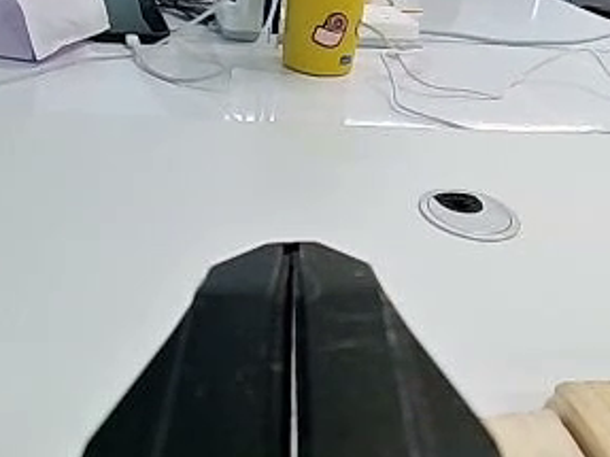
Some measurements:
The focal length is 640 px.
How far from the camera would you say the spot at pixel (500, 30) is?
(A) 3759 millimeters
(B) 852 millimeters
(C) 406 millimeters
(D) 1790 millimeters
B
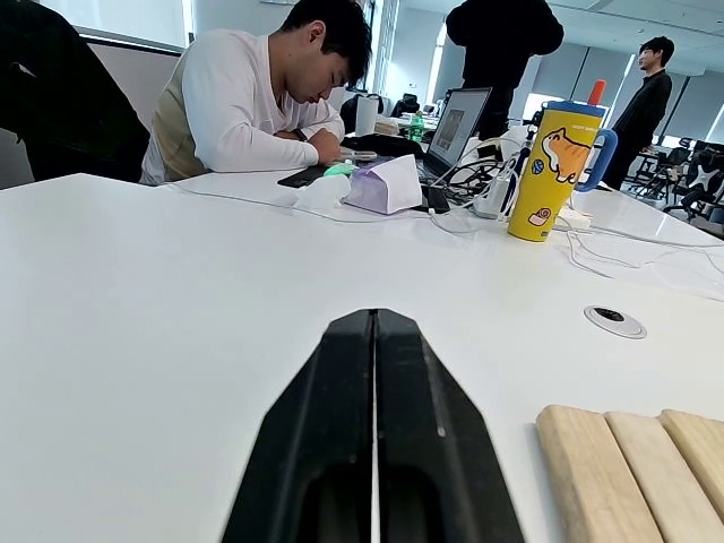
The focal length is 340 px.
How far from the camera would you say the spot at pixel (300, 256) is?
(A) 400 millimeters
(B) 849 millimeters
A
